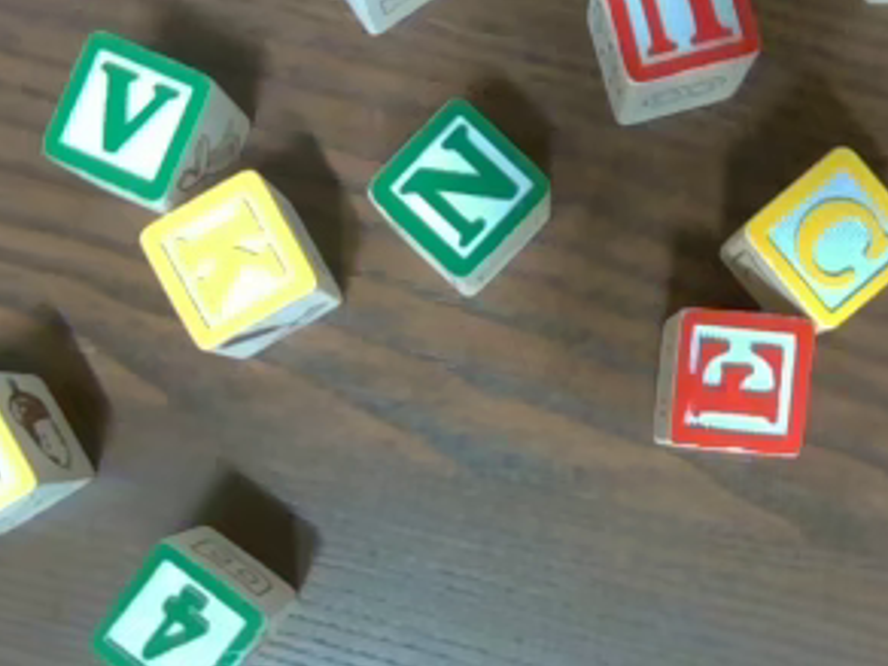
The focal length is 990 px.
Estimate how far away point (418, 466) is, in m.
0.245
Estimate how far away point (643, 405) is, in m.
0.244
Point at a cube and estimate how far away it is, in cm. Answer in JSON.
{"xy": [457, 190], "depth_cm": 21.3}
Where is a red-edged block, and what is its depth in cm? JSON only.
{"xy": [734, 378], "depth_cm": 21.3}
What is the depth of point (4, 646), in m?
0.247
